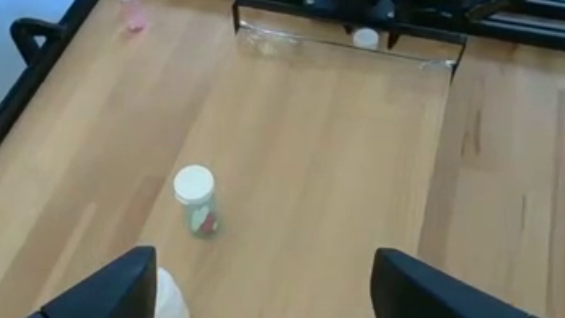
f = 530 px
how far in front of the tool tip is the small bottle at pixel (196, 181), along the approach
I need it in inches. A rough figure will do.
About 9 inches, forward only.
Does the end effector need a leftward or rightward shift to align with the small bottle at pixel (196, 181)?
From what I can see, left.
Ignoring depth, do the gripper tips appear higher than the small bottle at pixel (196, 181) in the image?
No.
